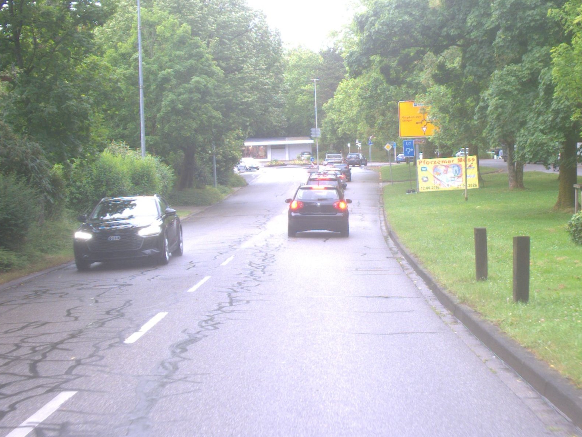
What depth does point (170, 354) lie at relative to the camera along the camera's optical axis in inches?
457

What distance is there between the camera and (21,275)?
2318cm

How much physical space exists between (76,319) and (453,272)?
6.29 metres

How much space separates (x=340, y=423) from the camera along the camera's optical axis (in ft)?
26.7

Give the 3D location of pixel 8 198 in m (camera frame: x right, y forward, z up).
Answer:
(-5.64, 25.25, 0.39)

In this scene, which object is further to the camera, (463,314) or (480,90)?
(480,90)

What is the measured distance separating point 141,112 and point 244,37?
9250 millimetres

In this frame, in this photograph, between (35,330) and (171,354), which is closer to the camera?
(171,354)

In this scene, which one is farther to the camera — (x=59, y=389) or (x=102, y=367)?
(x=102, y=367)

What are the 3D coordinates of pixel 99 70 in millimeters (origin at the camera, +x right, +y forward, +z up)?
(-5153, 33886, 3958)

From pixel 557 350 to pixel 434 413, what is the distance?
2.27 metres

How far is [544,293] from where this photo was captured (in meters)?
15.1

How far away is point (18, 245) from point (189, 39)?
102 ft

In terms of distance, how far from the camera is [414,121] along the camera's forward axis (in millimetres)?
69643

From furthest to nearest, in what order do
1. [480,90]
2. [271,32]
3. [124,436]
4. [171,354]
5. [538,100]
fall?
[271,32]
[480,90]
[538,100]
[171,354]
[124,436]

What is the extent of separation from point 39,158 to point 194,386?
1878 centimetres

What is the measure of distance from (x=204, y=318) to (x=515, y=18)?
82.3ft

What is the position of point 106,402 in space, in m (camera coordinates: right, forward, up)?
(-1.32, 8.96, -1.30)

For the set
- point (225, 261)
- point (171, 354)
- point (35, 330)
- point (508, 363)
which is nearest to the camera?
point (508, 363)

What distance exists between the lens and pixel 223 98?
62.2m

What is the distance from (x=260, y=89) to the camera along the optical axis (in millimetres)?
62763

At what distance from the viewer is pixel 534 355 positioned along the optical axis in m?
10.4

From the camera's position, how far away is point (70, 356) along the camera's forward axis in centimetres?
1163
